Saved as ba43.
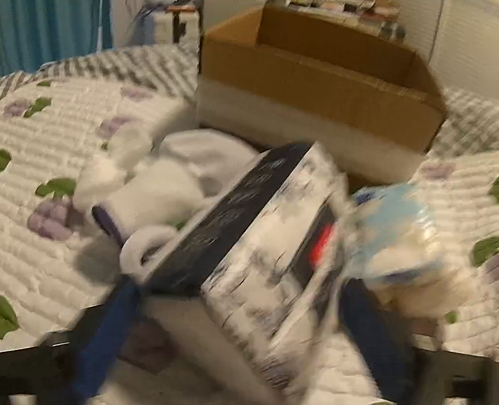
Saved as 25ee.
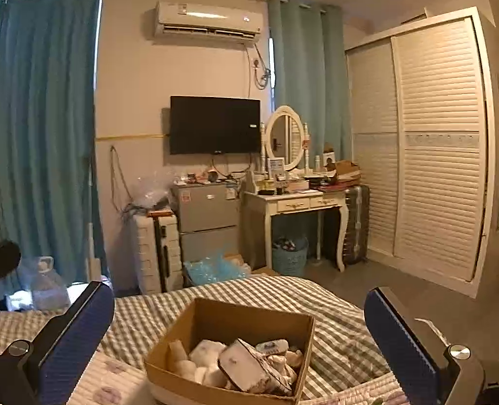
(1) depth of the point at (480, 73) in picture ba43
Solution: approximately 147.6 cm
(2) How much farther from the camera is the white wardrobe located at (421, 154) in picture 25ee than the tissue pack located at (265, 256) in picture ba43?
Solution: 192.5 cm
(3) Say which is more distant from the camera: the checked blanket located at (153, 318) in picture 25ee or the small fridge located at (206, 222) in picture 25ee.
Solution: the small fridge
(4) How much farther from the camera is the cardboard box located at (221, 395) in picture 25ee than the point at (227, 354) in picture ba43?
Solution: 23.1 cm
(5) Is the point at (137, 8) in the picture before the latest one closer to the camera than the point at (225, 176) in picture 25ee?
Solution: yes
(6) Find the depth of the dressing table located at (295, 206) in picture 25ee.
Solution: approximately 215.5 cm
